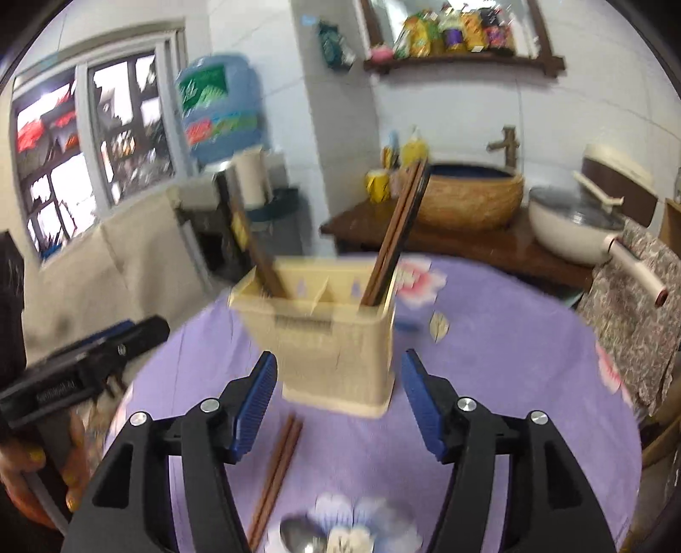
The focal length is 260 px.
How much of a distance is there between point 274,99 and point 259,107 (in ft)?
0.27

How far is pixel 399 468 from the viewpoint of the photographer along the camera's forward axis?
208mm

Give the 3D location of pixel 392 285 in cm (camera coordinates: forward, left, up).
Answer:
(20.8, -4.2, 0.2)

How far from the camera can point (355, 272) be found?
0.24 metres

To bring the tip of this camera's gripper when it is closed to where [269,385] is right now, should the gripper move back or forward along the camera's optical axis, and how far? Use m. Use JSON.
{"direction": "back", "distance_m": 0.029}

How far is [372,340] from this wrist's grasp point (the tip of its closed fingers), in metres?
0.07

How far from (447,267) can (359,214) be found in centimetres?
44.0

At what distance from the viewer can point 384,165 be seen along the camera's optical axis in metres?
0.97

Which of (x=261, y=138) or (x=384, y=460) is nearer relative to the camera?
(x=384, y=460)

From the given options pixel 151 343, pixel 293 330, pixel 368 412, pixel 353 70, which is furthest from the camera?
pixel 353 70

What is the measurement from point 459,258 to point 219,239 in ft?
2.52

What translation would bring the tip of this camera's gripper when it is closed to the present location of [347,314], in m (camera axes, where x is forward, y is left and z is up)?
(0.056, -0.005, 0.017)

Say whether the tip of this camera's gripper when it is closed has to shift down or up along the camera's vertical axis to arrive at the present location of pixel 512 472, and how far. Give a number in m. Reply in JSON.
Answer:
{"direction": "down", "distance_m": 0.019}

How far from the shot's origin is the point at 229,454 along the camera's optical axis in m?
0.06

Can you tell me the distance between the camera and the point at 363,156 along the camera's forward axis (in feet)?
2.99

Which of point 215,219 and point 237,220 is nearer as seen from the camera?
point 237,220

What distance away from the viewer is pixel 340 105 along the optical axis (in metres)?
0.74

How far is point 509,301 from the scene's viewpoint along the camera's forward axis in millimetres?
364

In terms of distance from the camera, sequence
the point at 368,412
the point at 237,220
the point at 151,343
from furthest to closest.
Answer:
the point at 368,412 > the point at 237,220 > the point at 151,343

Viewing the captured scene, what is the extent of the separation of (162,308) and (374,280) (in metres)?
0.99

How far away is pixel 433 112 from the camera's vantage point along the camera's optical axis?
782 millimetres

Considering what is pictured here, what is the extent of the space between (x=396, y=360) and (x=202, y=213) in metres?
0.77

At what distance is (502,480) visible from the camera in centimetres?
16.1

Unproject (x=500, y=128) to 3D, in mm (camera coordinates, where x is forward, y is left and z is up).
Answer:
(667, -568, 565)

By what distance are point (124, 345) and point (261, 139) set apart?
2.916ft

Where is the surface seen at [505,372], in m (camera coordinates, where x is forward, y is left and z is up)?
(0.266, -0.207, -0.106)
